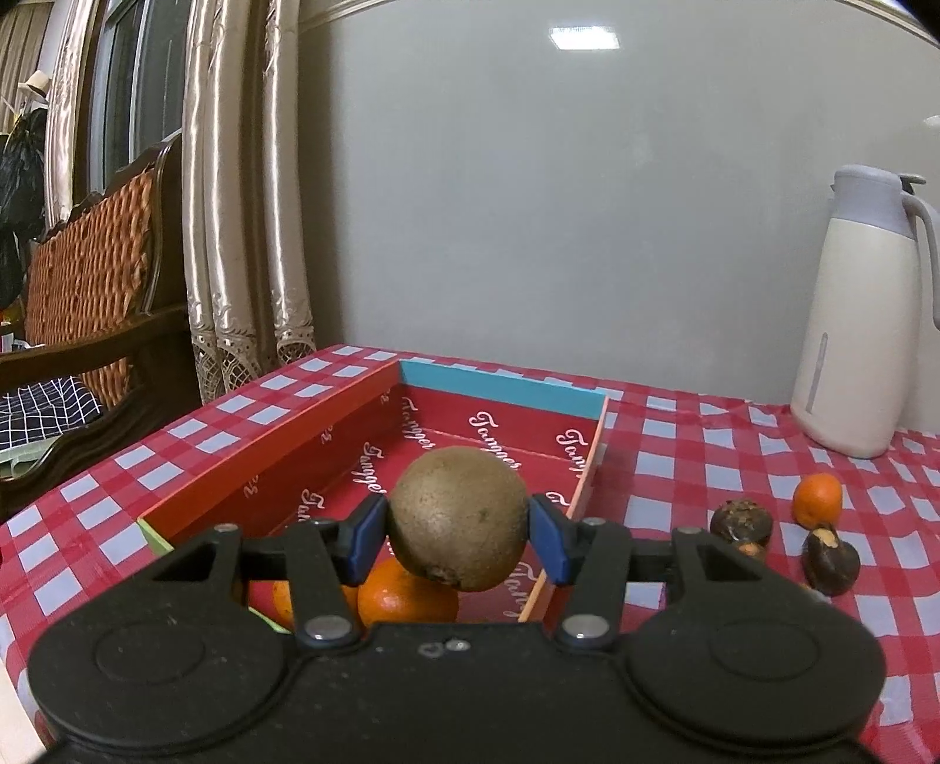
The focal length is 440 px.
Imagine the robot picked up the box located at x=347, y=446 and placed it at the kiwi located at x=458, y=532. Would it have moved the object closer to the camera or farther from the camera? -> Closer
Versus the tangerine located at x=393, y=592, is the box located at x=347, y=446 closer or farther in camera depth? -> Farther
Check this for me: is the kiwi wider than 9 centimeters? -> No
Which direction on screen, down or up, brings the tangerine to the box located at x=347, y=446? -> Up
